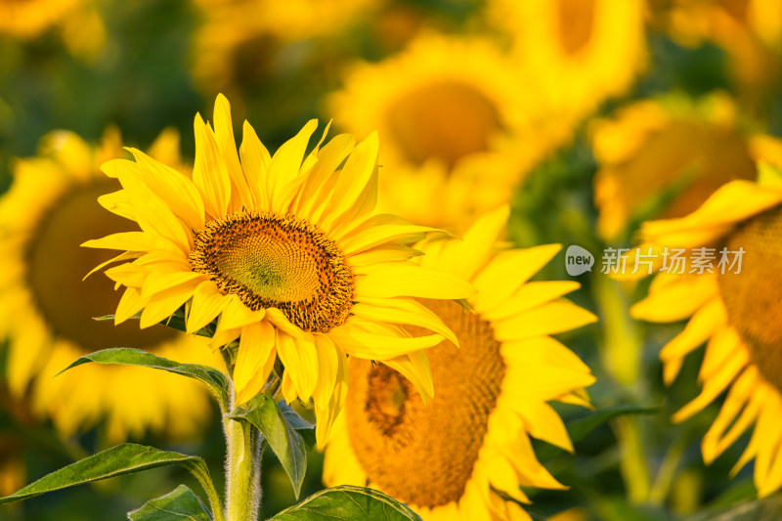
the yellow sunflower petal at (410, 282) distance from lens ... 86.6 centimeters
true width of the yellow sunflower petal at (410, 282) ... 1.7 centimeters
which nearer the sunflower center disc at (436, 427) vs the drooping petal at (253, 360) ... the drooping petal
